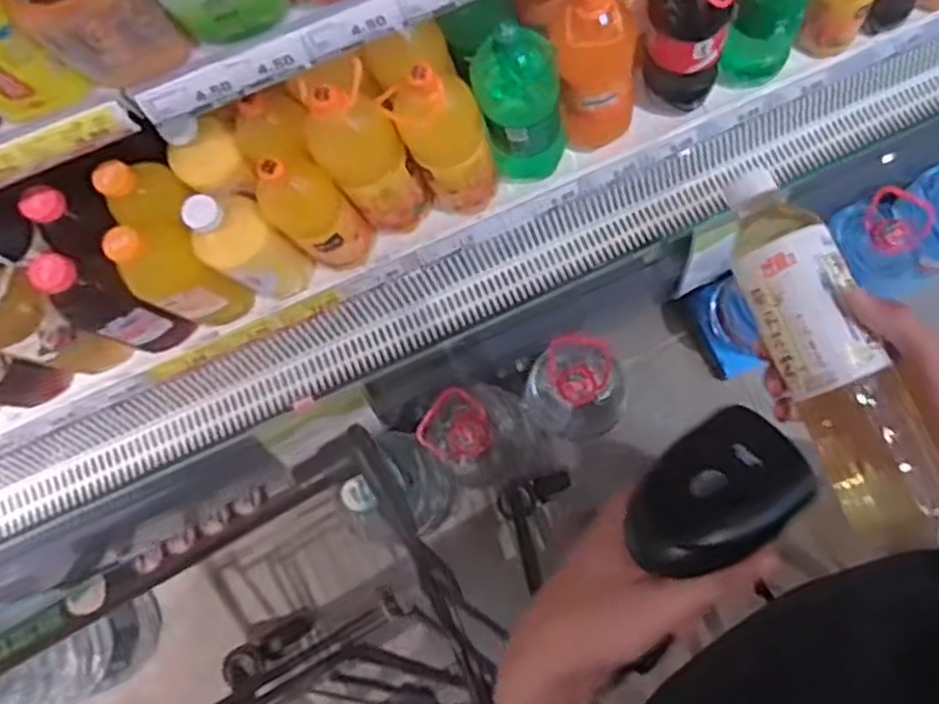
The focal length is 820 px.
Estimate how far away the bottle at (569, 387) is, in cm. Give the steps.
Edges: (577, 332), (577, 443)
True span ≈ 17.9 cm
Span in pixels = 443 - 332 = 111 px
Distance from the camera = focal length × true span / span in pixels = 820 × 17.9 / 111 = 132.2 cm
